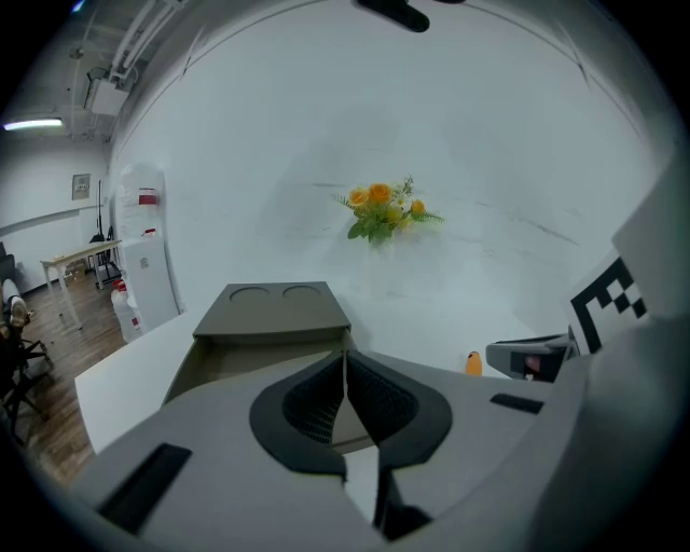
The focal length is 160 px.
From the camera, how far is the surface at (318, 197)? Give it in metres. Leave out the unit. 0.457
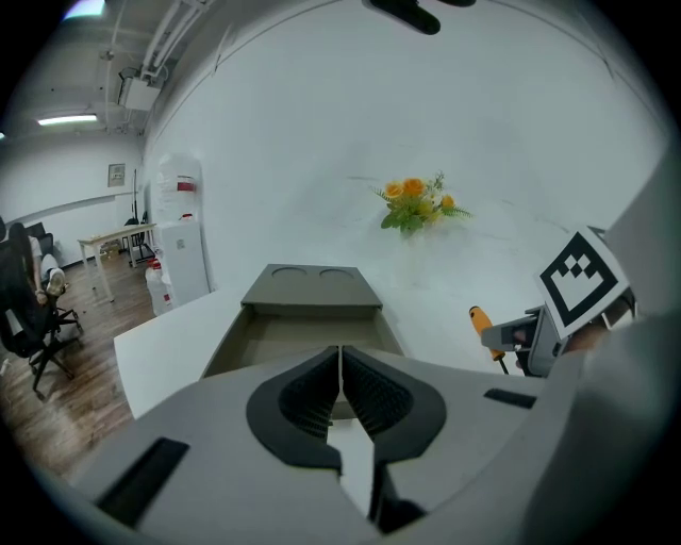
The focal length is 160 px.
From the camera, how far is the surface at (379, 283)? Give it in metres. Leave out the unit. 0.468
